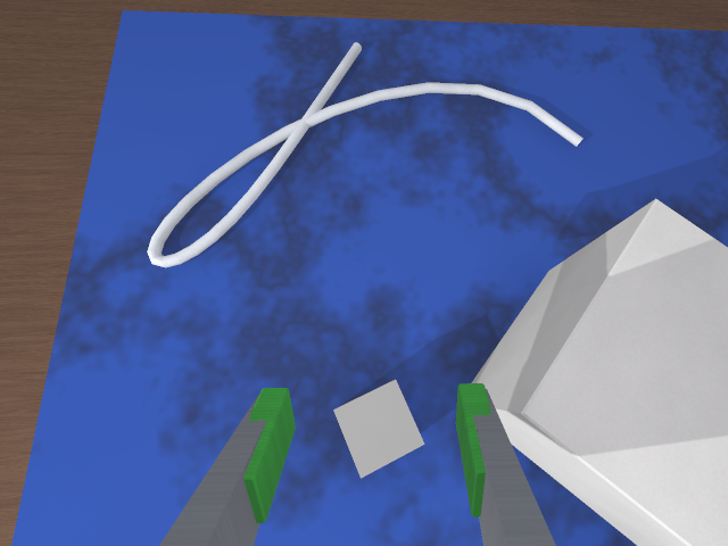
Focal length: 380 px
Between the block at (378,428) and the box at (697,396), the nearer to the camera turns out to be the box.
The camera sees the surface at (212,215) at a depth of 10 inches.
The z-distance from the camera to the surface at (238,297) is 9 inches.
